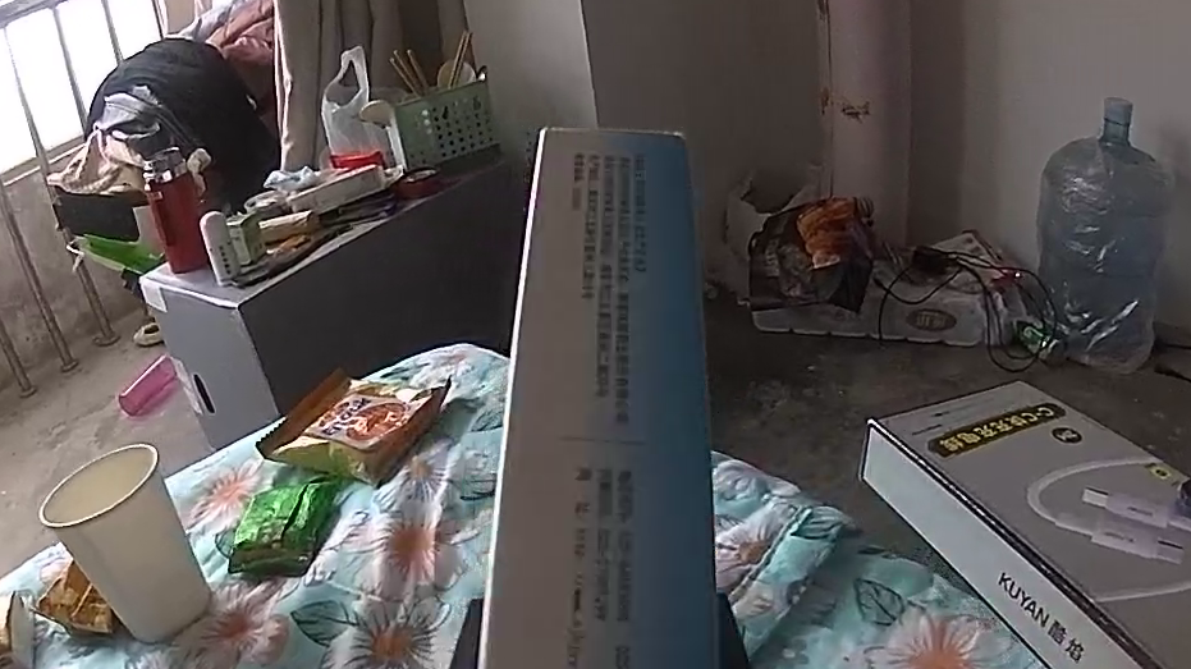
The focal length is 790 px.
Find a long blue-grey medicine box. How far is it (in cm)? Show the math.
Location: (605, 458)
Endpoints: (498, 482), (710, 487)
Span in pixels = sqrt((710 - 498)**2 + (487 - 482)**2) = 212 px
Real span ~ 2.9 cm
Depth = focal length * real span / span in pixels = 790 * 2.9 / 212 = 10.8 cm
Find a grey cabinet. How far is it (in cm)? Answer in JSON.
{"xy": [330, 330], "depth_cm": 108.0}
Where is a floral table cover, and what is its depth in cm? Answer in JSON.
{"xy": [356, 637], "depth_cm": 34.0}
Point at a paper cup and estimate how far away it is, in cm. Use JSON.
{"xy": [126, 541], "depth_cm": 32.5}
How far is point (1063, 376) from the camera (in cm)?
124.3
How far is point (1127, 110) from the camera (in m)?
1.06
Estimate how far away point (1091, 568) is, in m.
0.19
